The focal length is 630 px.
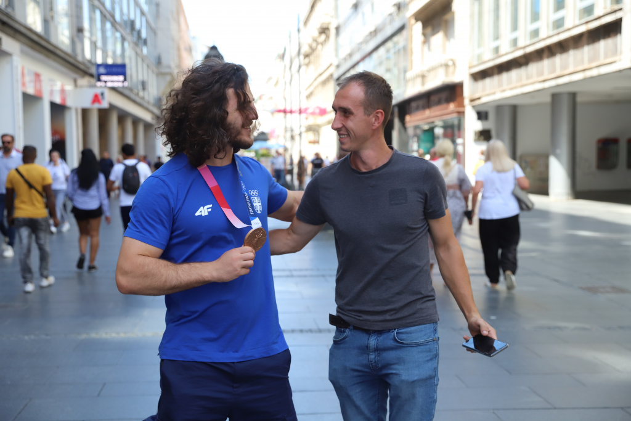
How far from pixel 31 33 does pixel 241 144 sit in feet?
56.5

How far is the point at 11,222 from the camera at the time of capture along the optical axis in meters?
8.01

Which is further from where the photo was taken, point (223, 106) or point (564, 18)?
point (564, 18)

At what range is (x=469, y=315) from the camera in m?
2.56

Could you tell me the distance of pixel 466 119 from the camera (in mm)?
25062

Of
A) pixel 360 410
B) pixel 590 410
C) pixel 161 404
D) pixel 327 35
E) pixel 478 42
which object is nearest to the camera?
pixel 161 404

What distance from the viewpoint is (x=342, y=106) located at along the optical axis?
2516 mm

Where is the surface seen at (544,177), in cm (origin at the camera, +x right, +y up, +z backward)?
(991, 144, -2741)

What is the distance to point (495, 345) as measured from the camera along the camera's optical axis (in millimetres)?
2453

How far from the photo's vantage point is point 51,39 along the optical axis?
20.0m

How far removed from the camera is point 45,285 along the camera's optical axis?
313 inches

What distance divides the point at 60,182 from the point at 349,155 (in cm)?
1235

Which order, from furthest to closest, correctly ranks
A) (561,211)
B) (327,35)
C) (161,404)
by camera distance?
(327,35) > (561,211) > (161,404)

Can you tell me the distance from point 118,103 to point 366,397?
1207 inches

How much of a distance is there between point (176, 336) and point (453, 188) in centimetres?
627

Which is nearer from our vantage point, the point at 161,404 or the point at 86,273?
the point at 161,404

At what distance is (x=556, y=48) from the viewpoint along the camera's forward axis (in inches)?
741

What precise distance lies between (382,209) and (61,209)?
13.8 m

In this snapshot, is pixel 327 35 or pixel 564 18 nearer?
pixel 564 18

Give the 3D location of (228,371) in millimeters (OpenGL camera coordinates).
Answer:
(-290, -541, -2121)

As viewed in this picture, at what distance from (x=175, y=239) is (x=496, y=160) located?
618 centimetres

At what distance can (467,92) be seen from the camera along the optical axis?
24828 millimetres

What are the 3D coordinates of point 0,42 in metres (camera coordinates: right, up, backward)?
(-7.61, 4.05, -15.30)
